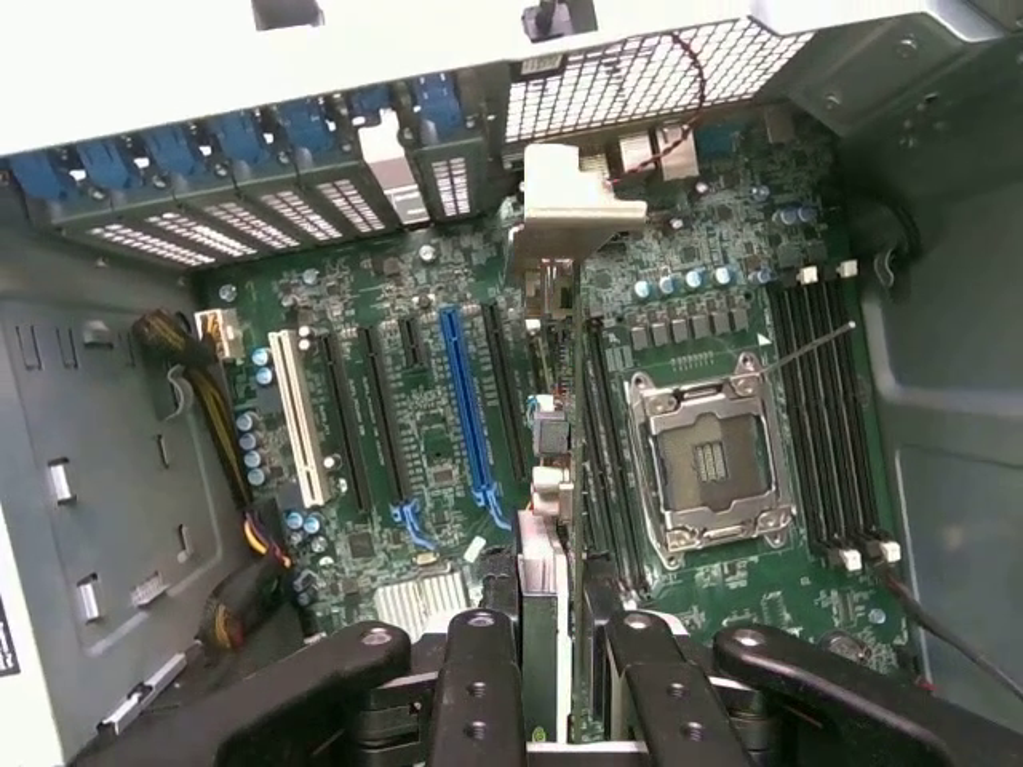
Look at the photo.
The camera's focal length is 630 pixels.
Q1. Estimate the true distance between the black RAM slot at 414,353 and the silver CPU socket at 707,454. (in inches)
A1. 6.0

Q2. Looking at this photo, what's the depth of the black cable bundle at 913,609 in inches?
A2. 11.2

